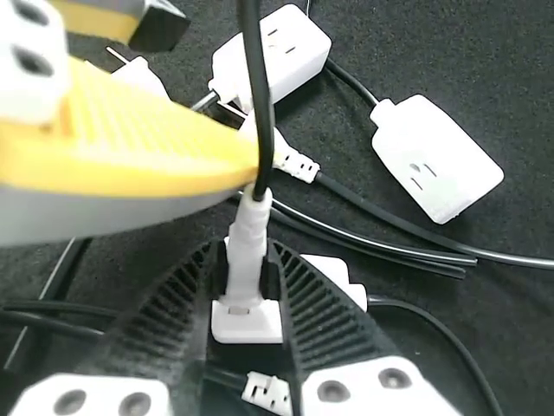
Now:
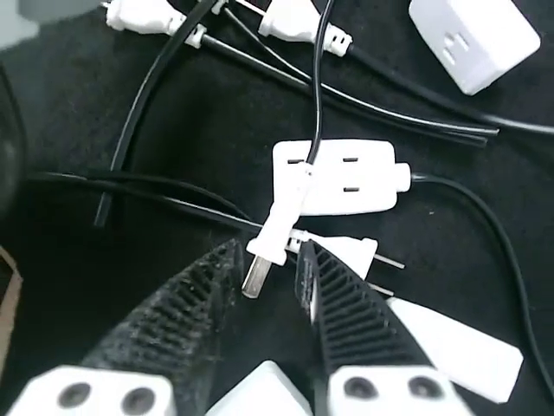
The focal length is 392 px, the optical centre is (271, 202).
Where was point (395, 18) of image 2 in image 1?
[359, 151]
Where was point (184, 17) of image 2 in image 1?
hidden
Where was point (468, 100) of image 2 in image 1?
[440, 230]
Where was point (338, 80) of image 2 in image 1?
[306, 205]
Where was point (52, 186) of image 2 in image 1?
out of view
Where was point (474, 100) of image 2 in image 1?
[446, 229]
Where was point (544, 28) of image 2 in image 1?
[506, 161]
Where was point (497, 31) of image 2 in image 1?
[461, 163]
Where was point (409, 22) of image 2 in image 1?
[374, 155]
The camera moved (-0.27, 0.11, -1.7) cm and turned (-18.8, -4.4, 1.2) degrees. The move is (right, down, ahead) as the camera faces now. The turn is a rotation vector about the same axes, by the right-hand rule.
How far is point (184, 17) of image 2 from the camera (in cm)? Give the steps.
Match in image 1: hidden, so can't triangulate
Estimated depth: about 16.7 cm
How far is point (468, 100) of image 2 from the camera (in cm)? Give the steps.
Match in image 1: (440, 230)
Lens distortion: small
Without the rotation = (440, 230) rotated by (18.8, 4.4, -1.2) degrees = (483, 93)
Shift in x = 483 - 468 = 15 px
Pixels from centre = 483 - 271 = 212 px
Depth = (focal length * move right - pixels from centre * move ahead) / shift = (392 * (-0.27) - 212 * (-1.7)) / 15 = (-105.84 - (-360.4)) / 15 = 254.56 / 15 = 17.0 cm
